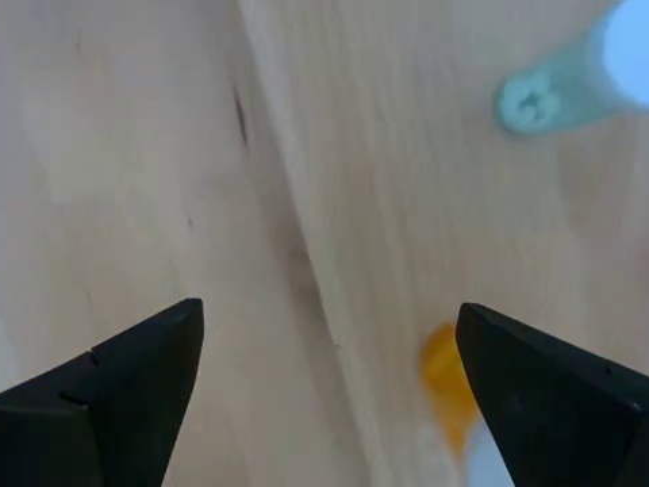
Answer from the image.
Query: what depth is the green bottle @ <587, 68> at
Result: roughly 10.2 cm
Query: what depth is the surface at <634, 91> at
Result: roughly 9.7 cm
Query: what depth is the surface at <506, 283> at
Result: roughly 16.5 cm
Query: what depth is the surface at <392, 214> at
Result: roughly 16.1 cm
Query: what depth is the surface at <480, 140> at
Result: roughly 15.9 cm
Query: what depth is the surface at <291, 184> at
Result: roughly 16.0 cm
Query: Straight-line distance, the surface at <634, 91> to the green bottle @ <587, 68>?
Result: roughly 1.1 cm
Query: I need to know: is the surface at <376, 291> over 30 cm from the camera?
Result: no
